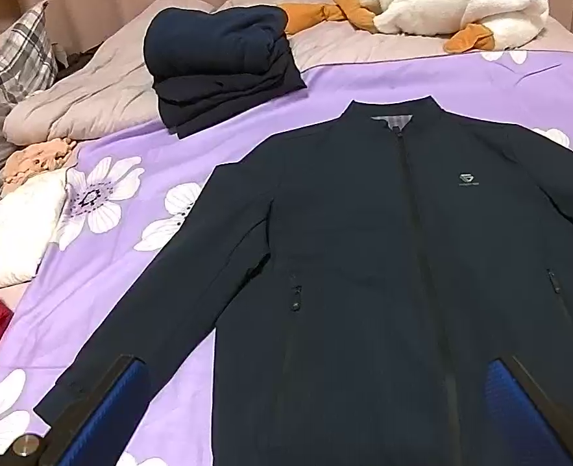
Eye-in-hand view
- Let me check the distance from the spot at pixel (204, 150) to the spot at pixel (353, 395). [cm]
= 54.7
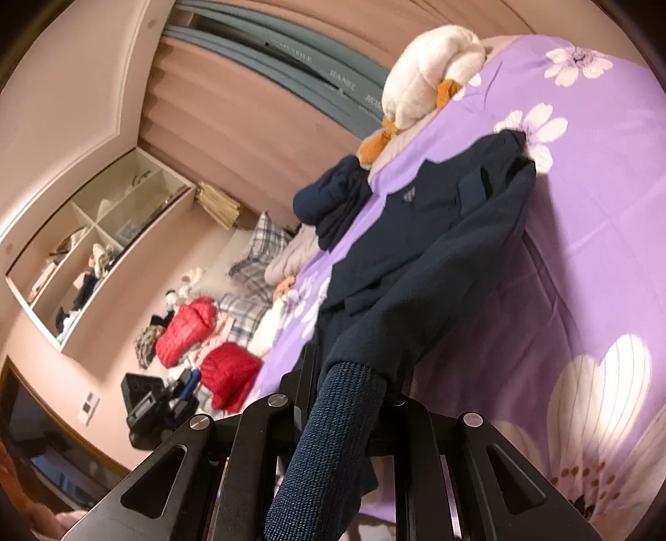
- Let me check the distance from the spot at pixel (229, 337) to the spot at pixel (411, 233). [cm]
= 100.4
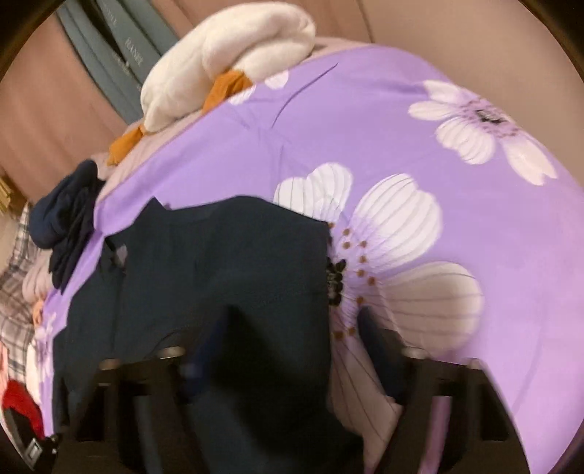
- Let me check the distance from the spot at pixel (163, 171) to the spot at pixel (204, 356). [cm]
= 40.1
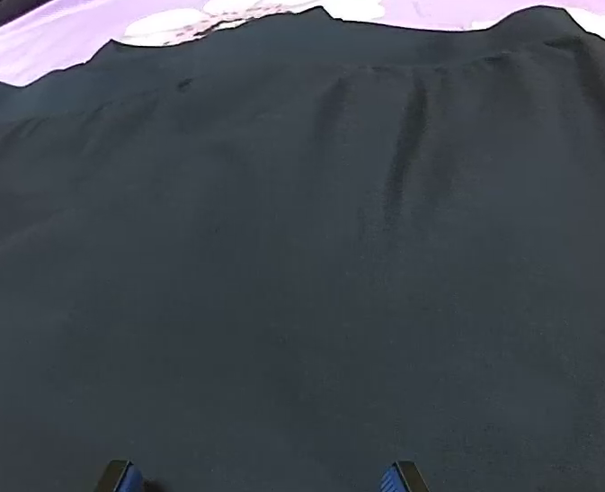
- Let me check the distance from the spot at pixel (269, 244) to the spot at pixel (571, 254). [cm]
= 9.6
